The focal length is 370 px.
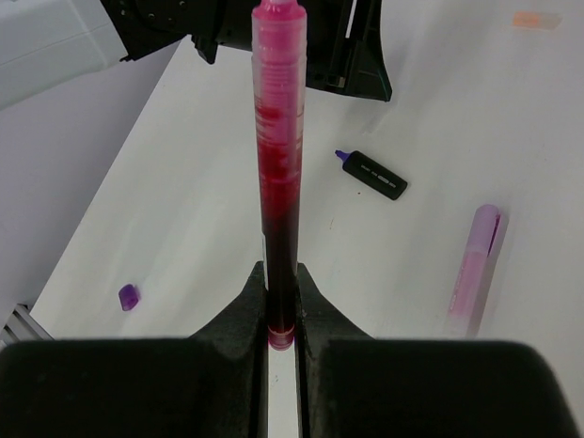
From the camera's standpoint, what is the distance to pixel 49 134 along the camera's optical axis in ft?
2.234

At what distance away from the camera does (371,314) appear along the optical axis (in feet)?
1.146

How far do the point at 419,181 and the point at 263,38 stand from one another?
1.128ft

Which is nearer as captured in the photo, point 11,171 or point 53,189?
point 11,171

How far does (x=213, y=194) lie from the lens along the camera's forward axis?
21.00 inches

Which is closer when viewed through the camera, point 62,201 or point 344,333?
point 344,333

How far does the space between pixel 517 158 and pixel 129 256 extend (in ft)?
1.763

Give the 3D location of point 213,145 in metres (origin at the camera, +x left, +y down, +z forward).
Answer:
(0.125, -0.117, 0.582)

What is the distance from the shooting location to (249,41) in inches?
11.58

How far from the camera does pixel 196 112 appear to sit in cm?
64.6

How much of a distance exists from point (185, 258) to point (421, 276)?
317 mm

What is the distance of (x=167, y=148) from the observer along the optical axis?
64.6 centimetres

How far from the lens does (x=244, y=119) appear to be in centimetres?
56.8

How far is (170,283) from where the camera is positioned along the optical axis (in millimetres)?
505

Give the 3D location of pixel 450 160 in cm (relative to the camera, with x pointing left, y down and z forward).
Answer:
(-16.0, -5.9, 37.1)

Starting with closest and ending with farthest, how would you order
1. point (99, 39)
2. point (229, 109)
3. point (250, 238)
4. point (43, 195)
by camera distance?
point (99, 39), point (250, 238), point (229, 109), point (43, 195)

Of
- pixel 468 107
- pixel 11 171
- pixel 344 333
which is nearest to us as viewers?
pixel 344 333

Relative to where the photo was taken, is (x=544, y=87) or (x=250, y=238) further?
(x=250, y=238)

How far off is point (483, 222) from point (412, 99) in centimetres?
18.0

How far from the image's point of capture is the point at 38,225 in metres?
0.697

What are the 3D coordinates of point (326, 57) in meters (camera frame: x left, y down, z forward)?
(-0.031, -0.145, 0.331)

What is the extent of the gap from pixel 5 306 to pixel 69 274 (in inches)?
6.48

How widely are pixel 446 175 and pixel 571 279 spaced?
0.454ft
